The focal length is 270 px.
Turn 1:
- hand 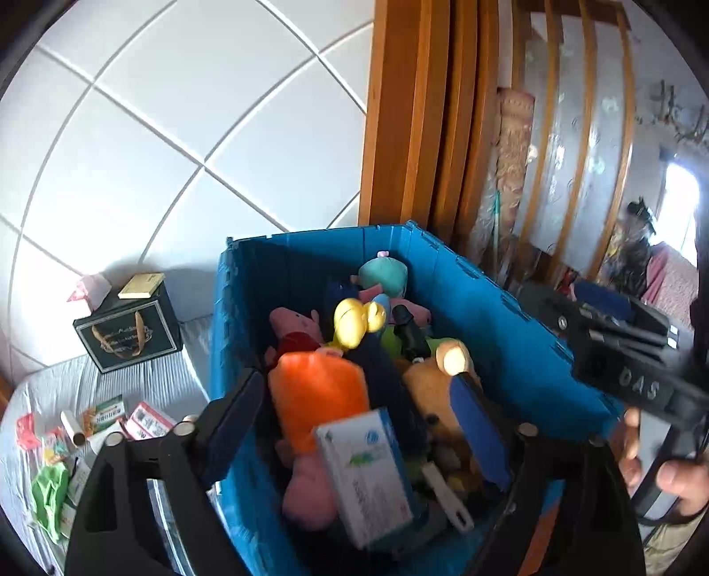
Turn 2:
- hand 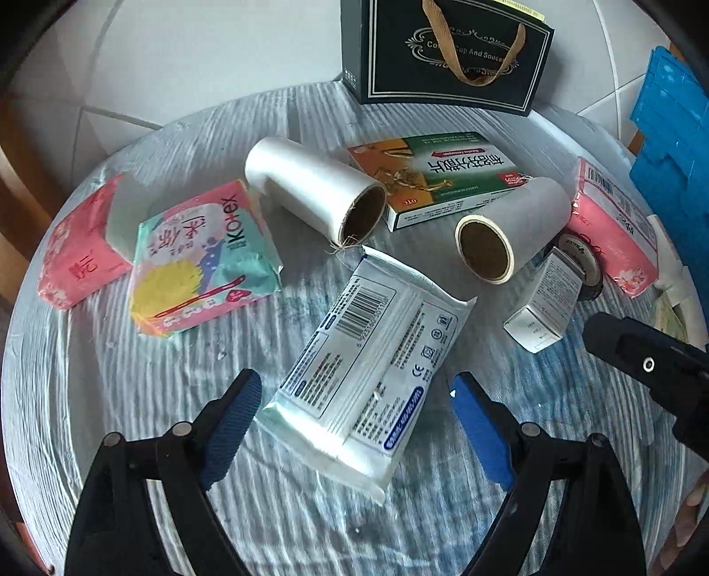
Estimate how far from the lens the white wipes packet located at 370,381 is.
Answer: ~115 millimetres
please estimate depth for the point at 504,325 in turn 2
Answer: ~145 millimetres
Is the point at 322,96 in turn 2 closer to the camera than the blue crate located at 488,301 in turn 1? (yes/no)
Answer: yes
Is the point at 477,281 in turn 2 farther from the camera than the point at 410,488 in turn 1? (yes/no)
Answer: no
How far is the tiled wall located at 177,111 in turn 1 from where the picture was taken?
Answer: ~413 millimetres
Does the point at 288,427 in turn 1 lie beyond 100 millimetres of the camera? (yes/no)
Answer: yes
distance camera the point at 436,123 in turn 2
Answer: ~252 millimetres
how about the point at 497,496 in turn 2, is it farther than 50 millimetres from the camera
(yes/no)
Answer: yes
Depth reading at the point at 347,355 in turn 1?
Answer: ~318 millimetres
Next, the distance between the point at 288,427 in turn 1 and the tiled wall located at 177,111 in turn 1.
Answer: ~674 millimetres
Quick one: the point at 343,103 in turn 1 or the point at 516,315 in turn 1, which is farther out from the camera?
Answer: the point at 343,103 in turn 1
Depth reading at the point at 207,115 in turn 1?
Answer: ~461 millimetres
